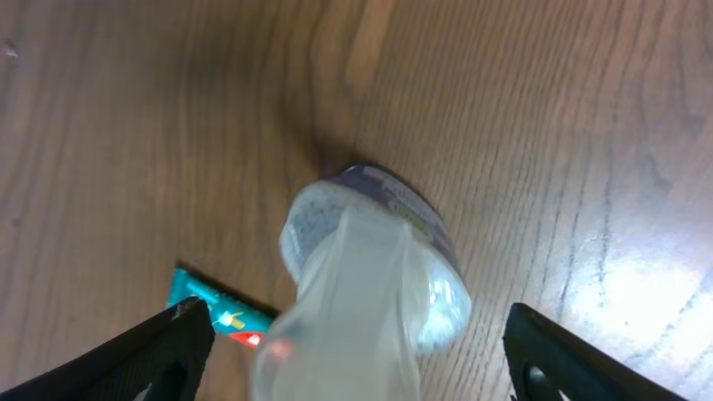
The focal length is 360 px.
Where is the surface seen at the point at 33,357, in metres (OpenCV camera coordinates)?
(-0.269, 0.134, 0.303)

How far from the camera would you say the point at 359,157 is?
22.8 cm

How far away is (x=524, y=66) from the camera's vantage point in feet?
0.665

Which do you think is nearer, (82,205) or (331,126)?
(331,126)

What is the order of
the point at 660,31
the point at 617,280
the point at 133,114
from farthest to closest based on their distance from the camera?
the point at 133,114 → the point at 617,280 → the point at 660,31

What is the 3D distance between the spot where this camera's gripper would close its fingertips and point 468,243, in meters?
0.149

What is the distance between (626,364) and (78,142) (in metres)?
0.398

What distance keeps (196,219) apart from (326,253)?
0.528 ft

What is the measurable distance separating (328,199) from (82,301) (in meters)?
0.267

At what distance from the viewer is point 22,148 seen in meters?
0.269

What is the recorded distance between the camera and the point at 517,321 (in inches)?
3.34

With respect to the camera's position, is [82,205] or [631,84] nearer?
[631,84]

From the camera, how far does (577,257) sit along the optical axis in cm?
21.6

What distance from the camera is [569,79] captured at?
200mm

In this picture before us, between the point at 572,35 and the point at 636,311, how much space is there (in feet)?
0.546

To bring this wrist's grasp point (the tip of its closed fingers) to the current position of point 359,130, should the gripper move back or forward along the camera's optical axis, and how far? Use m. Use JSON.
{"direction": "forward", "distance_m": 0.130}

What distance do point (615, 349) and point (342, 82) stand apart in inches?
9.26

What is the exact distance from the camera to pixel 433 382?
0.806ft

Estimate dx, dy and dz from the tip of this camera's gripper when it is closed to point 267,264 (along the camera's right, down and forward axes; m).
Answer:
(-0.059, 0.011, 0.156)

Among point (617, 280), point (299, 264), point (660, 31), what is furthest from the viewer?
point (617, 280)

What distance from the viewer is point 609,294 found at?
0.216m

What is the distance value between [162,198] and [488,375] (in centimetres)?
25.5

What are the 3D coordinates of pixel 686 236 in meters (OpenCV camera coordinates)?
(0.190, 0.022, 0.204)

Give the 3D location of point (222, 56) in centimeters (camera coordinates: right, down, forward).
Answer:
(-8.4, -9.2, 23.1)

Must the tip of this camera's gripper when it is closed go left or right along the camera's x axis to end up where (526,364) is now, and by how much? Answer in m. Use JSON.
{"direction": "right", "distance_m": 0.039}

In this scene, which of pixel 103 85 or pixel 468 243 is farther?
pixel 103 85

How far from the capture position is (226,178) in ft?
0.804
